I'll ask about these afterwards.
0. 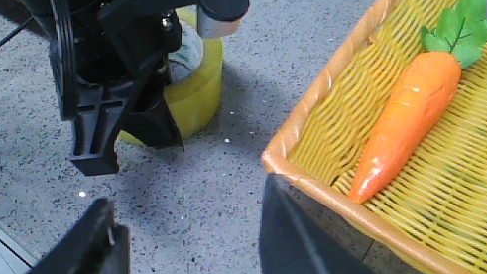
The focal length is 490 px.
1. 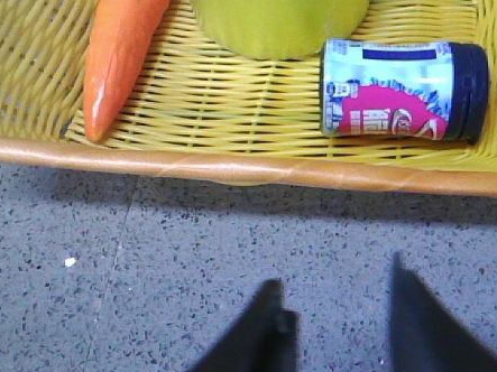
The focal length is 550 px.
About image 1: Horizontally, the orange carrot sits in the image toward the left.
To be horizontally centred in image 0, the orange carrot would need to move left.
